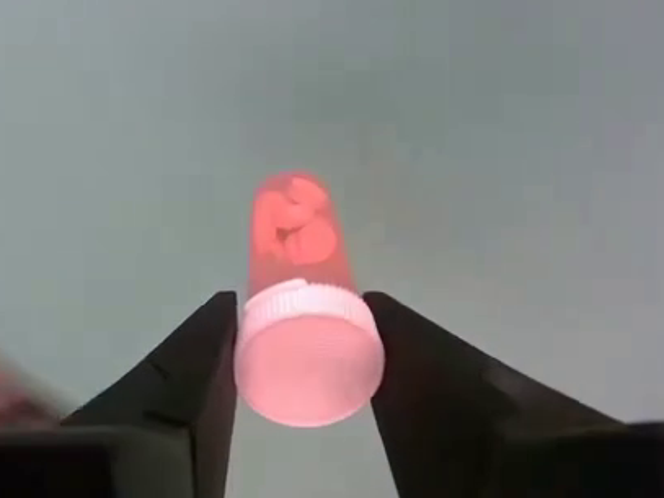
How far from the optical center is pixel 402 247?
17.1cm

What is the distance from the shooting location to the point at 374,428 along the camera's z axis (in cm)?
20.5

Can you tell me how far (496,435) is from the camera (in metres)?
0.064

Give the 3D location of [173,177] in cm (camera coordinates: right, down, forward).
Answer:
(-5.3, -2.4, 17.3)

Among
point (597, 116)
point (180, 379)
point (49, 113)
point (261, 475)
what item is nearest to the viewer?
point (180, 379)

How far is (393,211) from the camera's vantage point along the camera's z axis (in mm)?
166

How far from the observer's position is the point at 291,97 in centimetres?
15.6

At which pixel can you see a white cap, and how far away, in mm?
(304, 324), 83 mm

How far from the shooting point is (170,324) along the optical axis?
199mm

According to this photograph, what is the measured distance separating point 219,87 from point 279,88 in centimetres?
1.9

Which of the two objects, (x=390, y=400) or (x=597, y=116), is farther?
(x=597, y=116)

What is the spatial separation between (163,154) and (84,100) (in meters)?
0.032

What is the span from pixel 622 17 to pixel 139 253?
0.525ft

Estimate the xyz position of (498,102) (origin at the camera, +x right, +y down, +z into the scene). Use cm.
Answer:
(4.4, -4.0, 14.9)

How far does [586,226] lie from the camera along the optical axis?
0.525 feet

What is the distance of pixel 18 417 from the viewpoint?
23.8 cm

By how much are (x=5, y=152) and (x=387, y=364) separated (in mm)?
163

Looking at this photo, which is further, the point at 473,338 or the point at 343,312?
the point at 473,338
